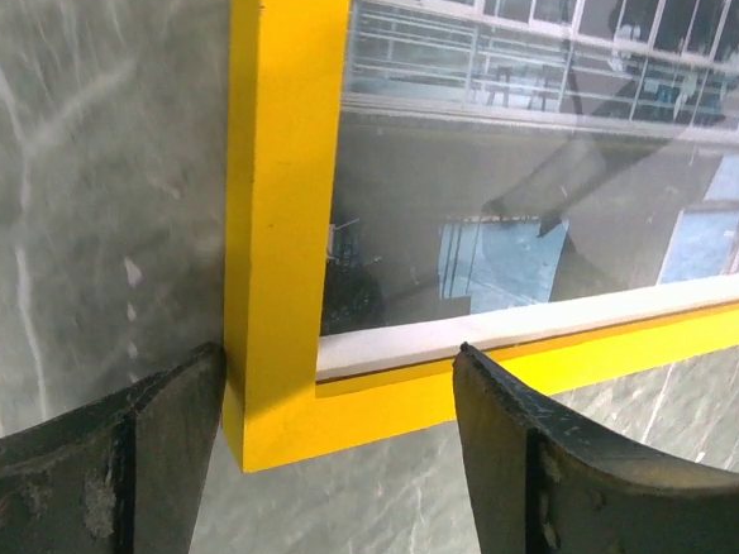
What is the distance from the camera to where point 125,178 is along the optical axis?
0.407ft

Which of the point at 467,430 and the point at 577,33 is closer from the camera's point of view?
the point at 467,430

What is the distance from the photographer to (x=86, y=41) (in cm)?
11.1

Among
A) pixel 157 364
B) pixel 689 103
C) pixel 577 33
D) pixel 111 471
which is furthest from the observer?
pixel 689 103

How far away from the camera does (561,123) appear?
18.0 cm

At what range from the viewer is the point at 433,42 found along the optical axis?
147 mm

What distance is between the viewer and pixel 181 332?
144mm

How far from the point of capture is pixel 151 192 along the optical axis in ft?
0.420

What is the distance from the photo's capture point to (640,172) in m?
0.206

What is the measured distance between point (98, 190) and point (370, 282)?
78 millimetres

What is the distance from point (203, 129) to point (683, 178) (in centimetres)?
18.7

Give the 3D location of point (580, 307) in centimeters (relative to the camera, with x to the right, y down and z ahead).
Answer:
(8.2, 1.2, 21.4)

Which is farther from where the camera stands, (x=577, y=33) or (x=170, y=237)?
(x=577, y=33)

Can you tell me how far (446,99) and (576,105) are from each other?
5.3 centimetres

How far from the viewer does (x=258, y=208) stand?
12.5 centimetres

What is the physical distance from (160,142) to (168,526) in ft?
0.273

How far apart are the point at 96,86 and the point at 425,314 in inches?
4.41

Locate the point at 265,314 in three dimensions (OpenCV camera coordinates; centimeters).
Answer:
(-2.6, 0.9, 13.5)

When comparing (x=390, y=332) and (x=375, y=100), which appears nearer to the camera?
(x=375, y=100)

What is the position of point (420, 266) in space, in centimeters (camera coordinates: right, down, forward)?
(1.6, -0.3, 17.1)

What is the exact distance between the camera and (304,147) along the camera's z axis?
0.414 feet

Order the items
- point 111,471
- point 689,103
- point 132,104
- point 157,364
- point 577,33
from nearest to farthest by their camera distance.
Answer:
point 111,471 < point 132,104 < point 157,364 < point 577,33 < point 689,103

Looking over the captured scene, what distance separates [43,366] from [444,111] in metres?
0.125
